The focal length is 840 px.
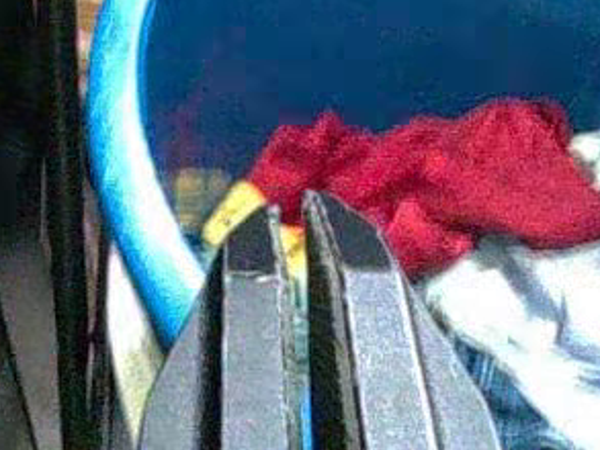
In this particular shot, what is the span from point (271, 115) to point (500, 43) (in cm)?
11.1

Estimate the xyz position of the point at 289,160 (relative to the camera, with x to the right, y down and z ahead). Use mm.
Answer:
(-6, -29, 373)

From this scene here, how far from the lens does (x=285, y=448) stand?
2.91 inches

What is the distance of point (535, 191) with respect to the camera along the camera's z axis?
375 millimetres

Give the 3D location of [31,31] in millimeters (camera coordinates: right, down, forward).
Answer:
(-143, -102, 420)

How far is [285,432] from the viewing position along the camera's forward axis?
75mm

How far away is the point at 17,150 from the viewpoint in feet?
1.450

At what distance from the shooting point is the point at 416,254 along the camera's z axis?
333 millimetres

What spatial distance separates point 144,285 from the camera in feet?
0.544

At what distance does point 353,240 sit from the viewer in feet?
0.303

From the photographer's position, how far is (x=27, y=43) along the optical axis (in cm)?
41.8

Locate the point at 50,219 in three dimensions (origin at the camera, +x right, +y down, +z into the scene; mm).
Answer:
(-154, -3, 499)

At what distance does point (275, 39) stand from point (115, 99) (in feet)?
0.492

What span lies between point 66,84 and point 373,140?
17.2cm

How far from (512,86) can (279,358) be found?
0.344 meters

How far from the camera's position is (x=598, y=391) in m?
0.337
